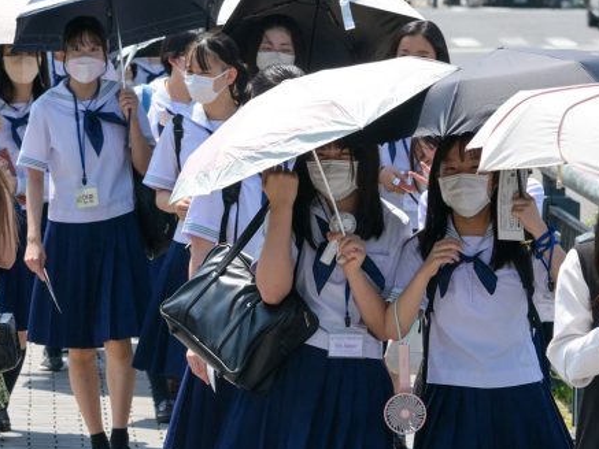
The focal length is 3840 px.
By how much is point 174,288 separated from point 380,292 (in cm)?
458

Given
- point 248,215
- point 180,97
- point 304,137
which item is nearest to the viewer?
point 304,137

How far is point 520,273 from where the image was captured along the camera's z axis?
1102 centimetres

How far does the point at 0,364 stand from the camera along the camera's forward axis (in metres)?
12.5

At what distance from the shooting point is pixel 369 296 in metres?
10.8

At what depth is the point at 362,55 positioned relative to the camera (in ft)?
55.7

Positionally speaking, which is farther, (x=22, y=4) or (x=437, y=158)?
(x=22, y=4)

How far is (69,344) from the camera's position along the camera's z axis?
16040mm

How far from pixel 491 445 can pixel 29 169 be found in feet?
18.1

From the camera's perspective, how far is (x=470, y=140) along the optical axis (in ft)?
35.3

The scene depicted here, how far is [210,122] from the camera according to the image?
14.9m

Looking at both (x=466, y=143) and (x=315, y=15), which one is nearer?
(x=466, y=143)

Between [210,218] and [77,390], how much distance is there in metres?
2.32

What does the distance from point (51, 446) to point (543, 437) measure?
6.59m

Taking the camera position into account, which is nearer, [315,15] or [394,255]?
[394,255]

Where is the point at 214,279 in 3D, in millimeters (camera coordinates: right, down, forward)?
(-256, 167, 11569)

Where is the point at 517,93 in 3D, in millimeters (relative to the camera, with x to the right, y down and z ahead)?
(575, -346, 10138)

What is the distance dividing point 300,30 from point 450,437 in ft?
17.7

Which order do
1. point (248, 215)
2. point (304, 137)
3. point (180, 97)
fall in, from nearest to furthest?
point (304, 137) → point (248, 215) → point (180, 97)

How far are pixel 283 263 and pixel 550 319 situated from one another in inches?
37.3

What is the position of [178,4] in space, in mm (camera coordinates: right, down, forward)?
(-562, -1025, 17880)

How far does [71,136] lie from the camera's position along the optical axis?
16004mm

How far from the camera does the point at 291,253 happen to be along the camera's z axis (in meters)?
11.2
